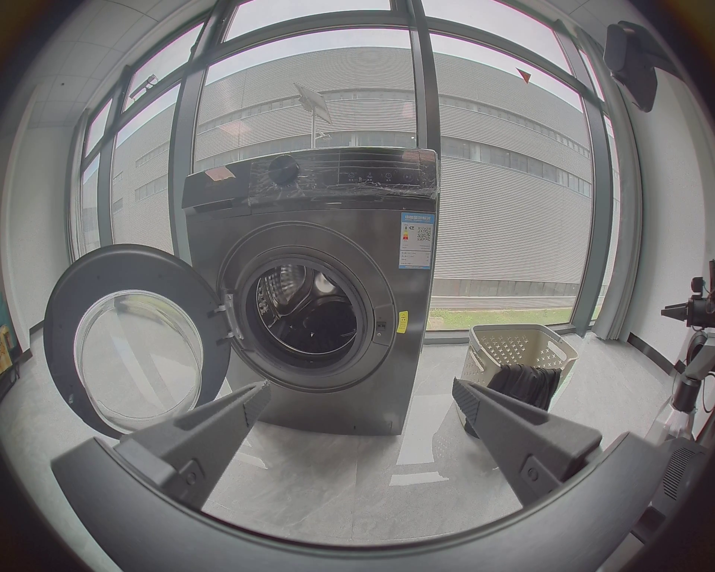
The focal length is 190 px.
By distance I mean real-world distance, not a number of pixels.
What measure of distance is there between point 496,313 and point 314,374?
3.943ft

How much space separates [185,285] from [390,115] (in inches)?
44.88

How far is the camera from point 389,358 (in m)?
0.454

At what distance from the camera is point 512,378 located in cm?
39.3

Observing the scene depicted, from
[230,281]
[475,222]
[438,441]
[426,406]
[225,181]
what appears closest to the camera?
[225,181]

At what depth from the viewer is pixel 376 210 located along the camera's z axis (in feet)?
1.152

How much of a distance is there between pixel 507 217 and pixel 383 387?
3.676 ft

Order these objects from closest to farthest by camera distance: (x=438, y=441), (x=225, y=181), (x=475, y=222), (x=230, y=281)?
(x=225, y=181), (x=230, y=281), (x=438, y=441), (x=475, y=222)

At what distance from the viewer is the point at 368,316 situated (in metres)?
0.431

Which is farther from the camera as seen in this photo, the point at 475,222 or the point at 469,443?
the point at 475,222

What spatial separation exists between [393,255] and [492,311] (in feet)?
3.638

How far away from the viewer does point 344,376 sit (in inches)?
19.18

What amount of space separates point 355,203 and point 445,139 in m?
0.876

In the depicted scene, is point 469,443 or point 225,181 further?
point 469,443

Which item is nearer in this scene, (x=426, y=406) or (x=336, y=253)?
(x=336, y=253)

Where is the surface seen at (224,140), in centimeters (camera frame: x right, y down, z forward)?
(-80.8, -89.6, 86.8)

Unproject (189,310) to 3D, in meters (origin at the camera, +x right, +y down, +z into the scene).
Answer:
(-0.370, 0.055, 0.346)

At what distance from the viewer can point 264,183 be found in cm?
33.9

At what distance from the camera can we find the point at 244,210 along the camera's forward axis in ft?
1.188

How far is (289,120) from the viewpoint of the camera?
0.832 meters

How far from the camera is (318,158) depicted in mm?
328

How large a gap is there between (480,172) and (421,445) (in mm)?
1283

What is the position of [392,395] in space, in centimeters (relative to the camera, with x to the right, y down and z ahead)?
(10.1, 30.9, 49.7)
